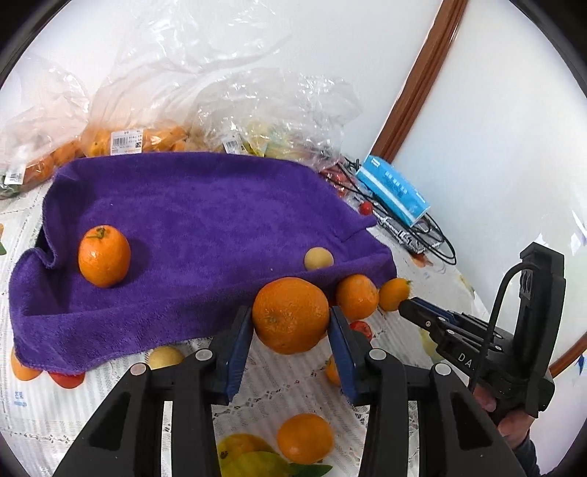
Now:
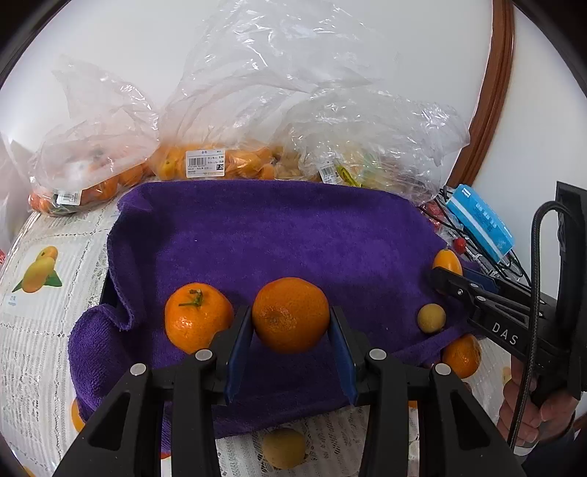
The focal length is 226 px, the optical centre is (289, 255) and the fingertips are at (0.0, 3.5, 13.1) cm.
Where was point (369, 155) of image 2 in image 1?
[270, 127]
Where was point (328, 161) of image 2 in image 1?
[233, 136]
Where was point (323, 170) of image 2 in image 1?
[227, 143]
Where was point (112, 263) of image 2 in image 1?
[45, 218]
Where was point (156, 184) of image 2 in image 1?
[84, 160]
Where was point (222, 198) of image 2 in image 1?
[135, 169]
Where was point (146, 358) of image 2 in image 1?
[66, 296]
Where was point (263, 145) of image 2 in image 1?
[176, 124]
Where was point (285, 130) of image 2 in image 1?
[195, 109]
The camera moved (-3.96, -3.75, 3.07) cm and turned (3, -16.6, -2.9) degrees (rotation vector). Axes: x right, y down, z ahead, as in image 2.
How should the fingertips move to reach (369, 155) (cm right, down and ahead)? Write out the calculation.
Same point in image 1: (270, 127)
Lens distortion: too large to triangulate
Estimated depth ≈ 25.9 cm
Right of the camera ≈ 10.4 cm
Down from the camera ≈ -13.0 cm
Offset = (right, down, depth) - fingertips = (10.4, -13.0, 25.9) - (0.0, 3.5, 13.1) = (10.4, -16.5, 12.8) cm
Between the fingers? no
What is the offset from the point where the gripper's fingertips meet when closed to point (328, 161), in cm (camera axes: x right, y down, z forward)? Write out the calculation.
Same point in image 1: (233, 136)
Lens distortion: too large to triangulate
Estimated depth ≈ 27.0 cm
Right of the camera ≈ 4.9 cm
Down from the camera ≈ -12.0 cm
Offset = (right, down, depth) - fingertips = (4.9, -12.0, 27.0) - (0.0, 3.5, 13.1) = (4.9, -15.5, 13.9) cm
Between the fingers? no
